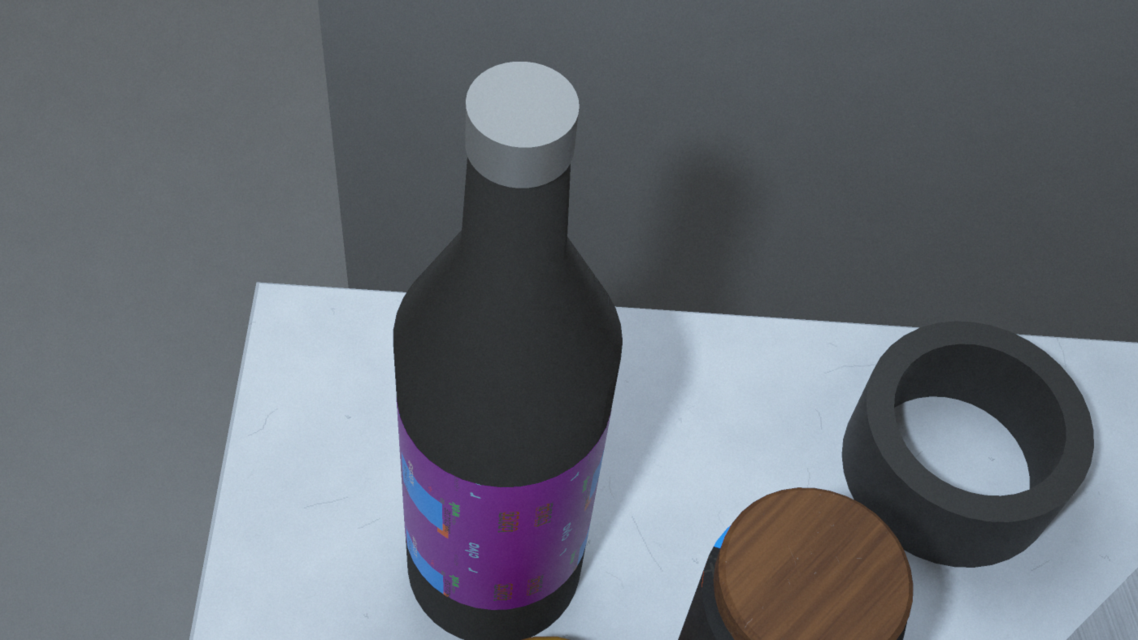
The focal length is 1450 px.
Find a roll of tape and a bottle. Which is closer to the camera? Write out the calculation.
Roll of tape: pixel (994, 388), depth ≈ 67.8 cm
Bottle: pixel (506, 376), depth ≈ 44.6 cm
Depths: 44.6 < 67.8
Closer to the camera: bottle
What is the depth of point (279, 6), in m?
2.024
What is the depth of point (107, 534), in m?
1.581
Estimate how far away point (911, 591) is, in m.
0.483
